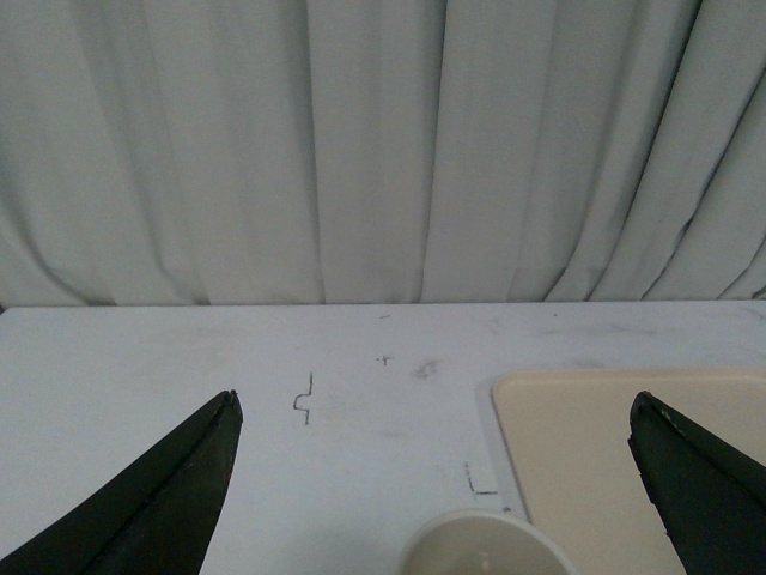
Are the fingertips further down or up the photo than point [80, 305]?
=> Down.
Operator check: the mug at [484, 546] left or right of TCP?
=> Right.
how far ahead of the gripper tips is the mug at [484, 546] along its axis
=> 8.4cm.
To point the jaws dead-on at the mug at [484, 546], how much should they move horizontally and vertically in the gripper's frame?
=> Right: 4.9cm; down: 18.9cm.
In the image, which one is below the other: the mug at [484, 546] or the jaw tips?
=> The mug at [484, 546].
